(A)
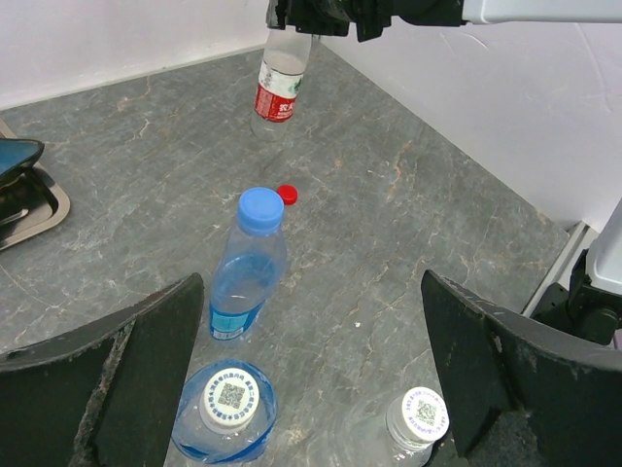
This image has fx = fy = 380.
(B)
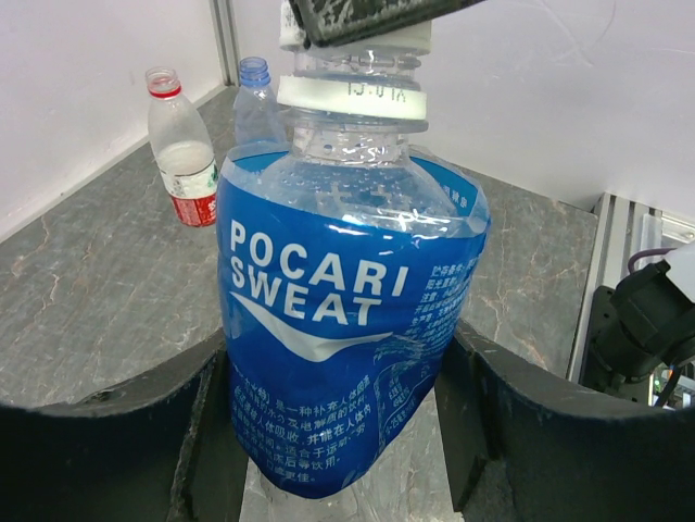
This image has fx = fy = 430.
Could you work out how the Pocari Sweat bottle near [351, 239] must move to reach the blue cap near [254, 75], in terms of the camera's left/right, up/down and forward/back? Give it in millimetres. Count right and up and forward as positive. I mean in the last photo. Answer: [-104, 192, 373]
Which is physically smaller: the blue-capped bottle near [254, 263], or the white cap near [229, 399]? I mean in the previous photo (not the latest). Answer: white cap
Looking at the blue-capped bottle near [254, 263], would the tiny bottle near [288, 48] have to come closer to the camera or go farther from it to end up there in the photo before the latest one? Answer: closer
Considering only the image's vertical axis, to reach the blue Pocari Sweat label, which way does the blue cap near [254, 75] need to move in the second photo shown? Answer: down
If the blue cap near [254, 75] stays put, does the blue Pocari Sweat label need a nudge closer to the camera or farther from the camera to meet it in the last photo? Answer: farther
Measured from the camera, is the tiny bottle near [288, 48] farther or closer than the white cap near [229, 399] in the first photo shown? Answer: farther
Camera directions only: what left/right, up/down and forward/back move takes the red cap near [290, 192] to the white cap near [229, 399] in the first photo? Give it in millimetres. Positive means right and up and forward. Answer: [-6, -149, -372]
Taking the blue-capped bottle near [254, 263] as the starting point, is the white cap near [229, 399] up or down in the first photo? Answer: down
